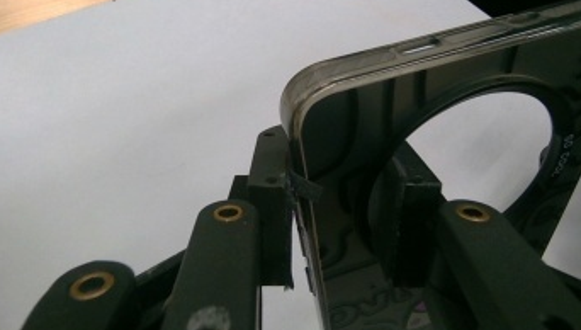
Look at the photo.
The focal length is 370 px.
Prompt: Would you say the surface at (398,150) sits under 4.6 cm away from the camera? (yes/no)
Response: No.

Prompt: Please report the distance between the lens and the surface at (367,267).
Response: About 11.3 cm.

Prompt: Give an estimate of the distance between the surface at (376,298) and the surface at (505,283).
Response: About 7.2 cm.

